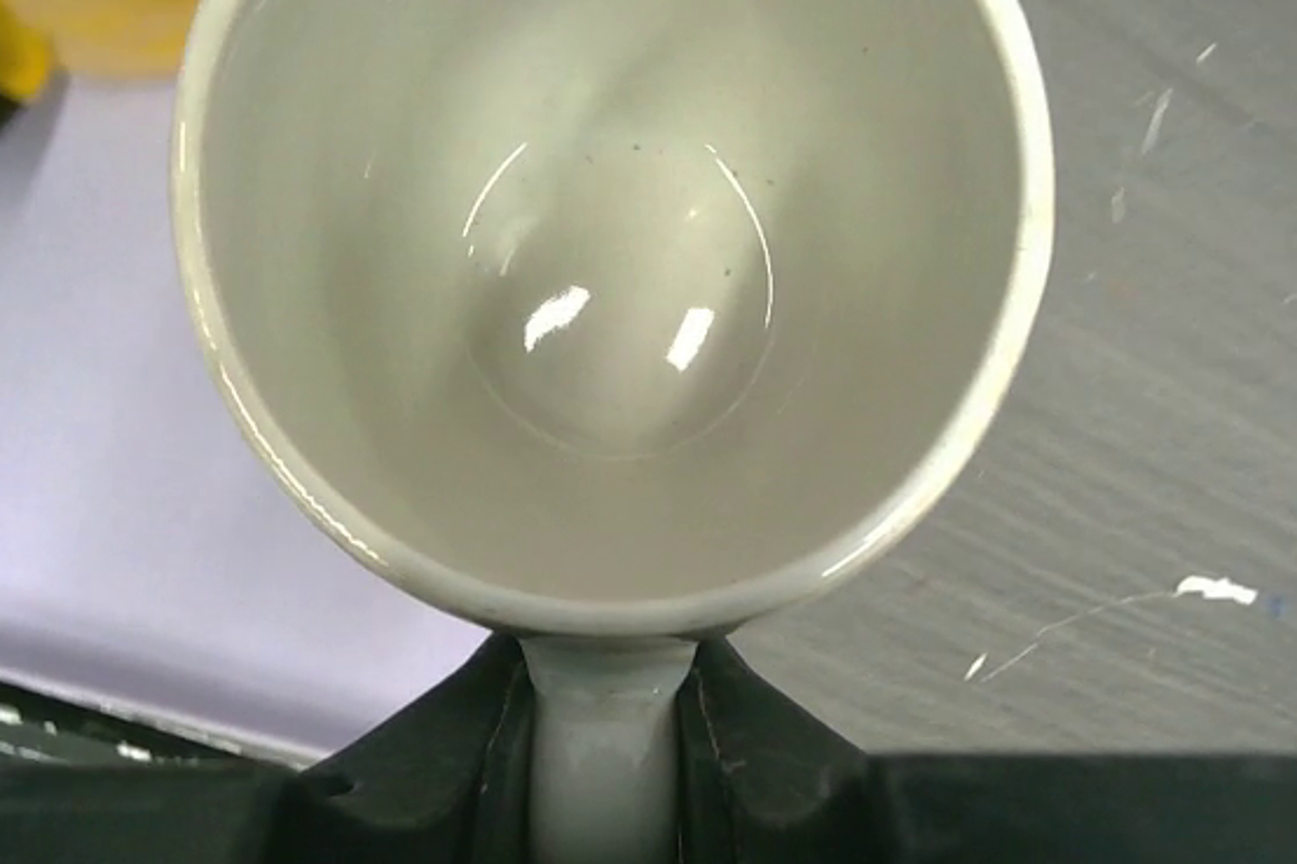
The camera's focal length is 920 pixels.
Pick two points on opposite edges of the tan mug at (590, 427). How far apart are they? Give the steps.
Physical size ≈ 6.8 cm
Endpoints: (242, 427), (986, 427)
Size in the image = 986 - 242 = 744 px
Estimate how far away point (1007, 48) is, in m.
0.082
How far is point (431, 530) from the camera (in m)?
0.095
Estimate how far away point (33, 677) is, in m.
0.223
